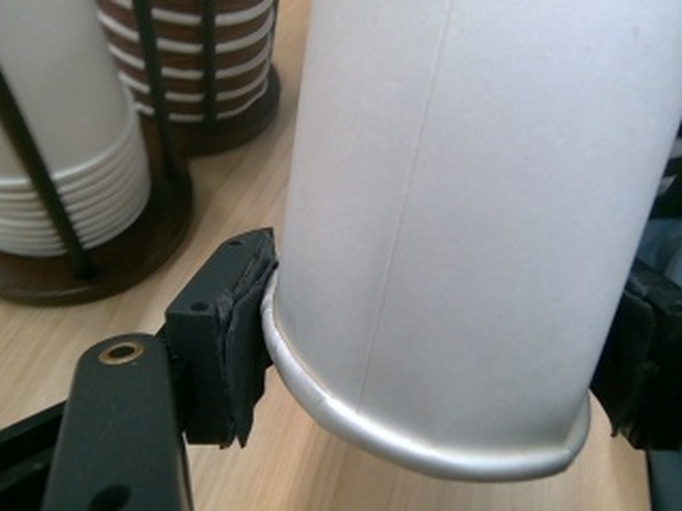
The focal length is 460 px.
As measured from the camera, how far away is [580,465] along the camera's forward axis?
19.9 cm

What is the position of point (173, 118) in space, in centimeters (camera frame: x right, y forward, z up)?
(-8.7, 24.7, 7.2)

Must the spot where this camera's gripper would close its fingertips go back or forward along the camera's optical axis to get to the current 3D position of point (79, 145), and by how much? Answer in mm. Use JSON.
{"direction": "forward", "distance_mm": 54}

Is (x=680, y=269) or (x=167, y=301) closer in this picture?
(x=167, y=301)

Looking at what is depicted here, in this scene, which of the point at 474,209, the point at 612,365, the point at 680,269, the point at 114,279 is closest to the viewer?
the point at 474,209

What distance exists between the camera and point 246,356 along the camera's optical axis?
0.268 feet

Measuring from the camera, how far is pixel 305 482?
178 millimetres

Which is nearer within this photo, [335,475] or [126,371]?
[126,371]

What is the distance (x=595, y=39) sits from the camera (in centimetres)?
5.1

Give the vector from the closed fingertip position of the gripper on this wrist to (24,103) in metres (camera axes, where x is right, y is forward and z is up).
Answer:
(-0.112, 0.033, 0.054)

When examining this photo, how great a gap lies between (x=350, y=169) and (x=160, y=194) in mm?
183

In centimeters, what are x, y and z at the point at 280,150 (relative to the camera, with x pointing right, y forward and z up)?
(-3.5, 27.3, 6.2)

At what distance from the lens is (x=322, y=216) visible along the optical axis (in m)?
0.07

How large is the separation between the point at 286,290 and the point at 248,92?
8.03 inches

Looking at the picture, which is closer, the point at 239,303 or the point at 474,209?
the point at 474,209

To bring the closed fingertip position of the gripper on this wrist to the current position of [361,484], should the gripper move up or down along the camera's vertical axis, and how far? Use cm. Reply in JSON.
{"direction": "down", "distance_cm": 8.2}

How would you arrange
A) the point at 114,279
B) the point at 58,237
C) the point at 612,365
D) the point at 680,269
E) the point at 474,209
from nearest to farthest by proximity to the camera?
the point at 474,209 → the point at 612,365 → the point at 58,237 → the point at 114,279 → the point at 680,269

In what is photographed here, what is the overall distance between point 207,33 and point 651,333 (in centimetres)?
20.7

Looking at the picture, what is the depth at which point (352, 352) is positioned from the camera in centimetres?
7.0

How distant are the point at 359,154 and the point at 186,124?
214 millimetres

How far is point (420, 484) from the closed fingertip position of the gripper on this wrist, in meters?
0.11

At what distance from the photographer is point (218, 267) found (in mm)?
87

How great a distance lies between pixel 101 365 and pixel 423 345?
4.5 cm

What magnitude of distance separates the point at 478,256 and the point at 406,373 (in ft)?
0.07

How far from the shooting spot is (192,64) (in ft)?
0.73

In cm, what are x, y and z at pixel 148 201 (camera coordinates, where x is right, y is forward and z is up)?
(-9.0, 22.1, 2.5)

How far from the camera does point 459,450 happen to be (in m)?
0.07
